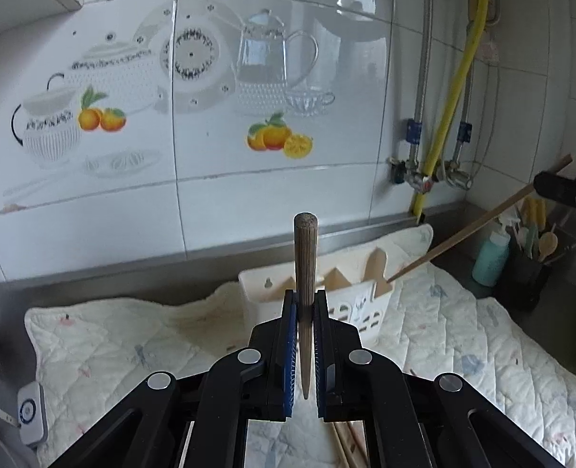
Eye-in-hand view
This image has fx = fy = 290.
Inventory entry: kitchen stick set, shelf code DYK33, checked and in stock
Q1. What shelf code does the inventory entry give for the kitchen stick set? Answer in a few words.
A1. DYK33

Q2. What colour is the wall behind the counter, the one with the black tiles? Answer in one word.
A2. White

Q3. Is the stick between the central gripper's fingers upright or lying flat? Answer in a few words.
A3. It is upright.

Q4. What's the camera's distance to the spot at (457, 208) in meters?
A4. 0.612 metres.

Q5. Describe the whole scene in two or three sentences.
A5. A dark gripper holds a slim wooden stick in front of a white container on a counter covered with quilted white material. Behind it are glossy white tiles decorated with fruit and kitchenware, along with pipes and a hose. On the right are a pale green container, a dark pot of utensils and another slanted stick.

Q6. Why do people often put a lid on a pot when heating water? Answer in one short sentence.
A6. A lid traps heat so the water boils faster.

Q7. At what distance from the camera does the quilted white mat near (471, 345) appear in meters?
A7. 0.382 metres.

Q8. The spot at (482, 306) closer than the white plastic utensil holder near (354, 298)? Reply YES or NO.
A8. NO.

